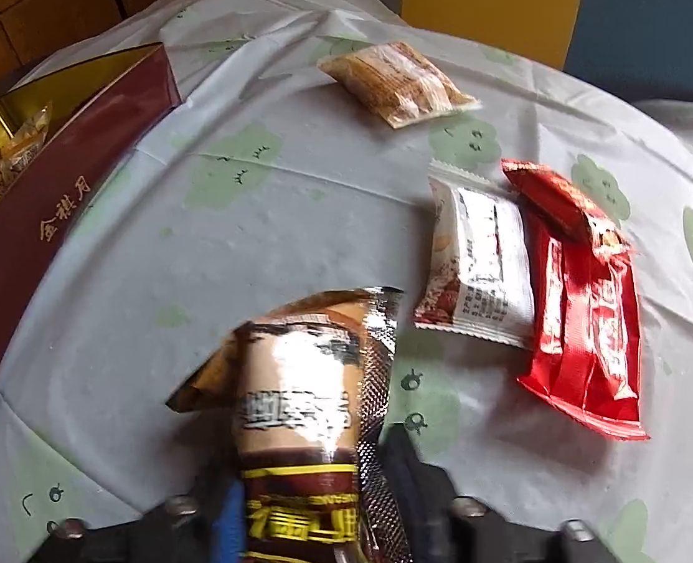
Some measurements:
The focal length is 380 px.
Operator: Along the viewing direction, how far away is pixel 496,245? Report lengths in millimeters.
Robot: 154 millimeters
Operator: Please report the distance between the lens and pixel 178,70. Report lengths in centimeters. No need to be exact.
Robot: 28 centimeters
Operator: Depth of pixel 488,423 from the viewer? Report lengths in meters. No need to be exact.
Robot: 0.12 meters
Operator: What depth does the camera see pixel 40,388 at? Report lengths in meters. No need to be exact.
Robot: 0.12 meters
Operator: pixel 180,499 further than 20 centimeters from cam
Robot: Nope
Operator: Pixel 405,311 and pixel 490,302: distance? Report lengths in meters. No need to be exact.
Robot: 0.03 meters
